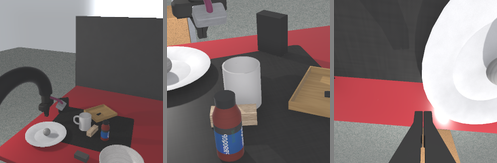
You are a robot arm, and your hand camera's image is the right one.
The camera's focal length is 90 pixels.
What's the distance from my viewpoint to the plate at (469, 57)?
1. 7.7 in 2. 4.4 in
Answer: 2. 4.4 in
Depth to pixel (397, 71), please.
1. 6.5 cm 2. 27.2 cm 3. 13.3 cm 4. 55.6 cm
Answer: 3. 13.3 cm
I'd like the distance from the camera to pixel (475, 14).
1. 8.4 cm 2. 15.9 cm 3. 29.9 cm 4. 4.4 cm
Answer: 1. 8.4 cm
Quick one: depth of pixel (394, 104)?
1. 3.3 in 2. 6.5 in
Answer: 2. 6.5 in
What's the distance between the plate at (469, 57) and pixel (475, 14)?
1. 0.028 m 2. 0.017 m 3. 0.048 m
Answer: 3. 0.048 m
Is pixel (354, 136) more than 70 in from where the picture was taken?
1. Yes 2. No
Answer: 2. No
